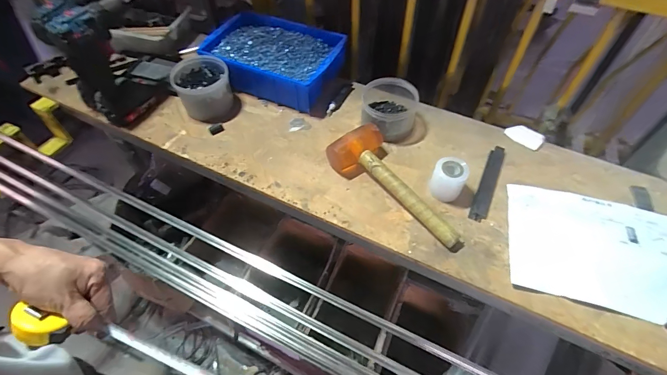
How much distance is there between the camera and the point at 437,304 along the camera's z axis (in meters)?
1.140

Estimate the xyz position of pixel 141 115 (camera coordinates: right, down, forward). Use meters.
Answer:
(-0.436, -0.163, 0.812)

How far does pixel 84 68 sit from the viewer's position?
0.737m

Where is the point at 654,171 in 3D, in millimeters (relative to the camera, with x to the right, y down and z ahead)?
(626, -31, 699)

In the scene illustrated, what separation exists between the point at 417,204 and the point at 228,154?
0.398m

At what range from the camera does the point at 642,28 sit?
1.280 meters

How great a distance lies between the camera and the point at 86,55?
2.289 feet

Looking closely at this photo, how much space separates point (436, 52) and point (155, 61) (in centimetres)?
73.0

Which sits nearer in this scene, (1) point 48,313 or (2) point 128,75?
(1) point 48,313

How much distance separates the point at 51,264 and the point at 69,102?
2.002 ft

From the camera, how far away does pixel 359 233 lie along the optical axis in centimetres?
64.1

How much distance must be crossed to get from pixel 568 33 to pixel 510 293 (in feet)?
4.142

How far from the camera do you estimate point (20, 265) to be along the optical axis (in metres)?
0.397

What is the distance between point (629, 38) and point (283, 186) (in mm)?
1457

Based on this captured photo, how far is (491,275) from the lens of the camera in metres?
0.583

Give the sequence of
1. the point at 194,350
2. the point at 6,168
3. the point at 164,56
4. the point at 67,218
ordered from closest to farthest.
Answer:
the point at 67,218 → the point at 6,168 → the point at 164,56 → the point at 194,350

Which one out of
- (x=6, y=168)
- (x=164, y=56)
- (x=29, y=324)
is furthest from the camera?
(x=164, y=56)

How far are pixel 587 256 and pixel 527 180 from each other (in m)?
0.164

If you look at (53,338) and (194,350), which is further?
(194,350)

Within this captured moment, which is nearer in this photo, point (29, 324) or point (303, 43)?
point (29, 324)

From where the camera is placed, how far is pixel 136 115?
2.665ft

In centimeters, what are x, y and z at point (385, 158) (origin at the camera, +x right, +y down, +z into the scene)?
(10.5, -6.0, 72.6)

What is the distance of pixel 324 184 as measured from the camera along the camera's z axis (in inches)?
27.23
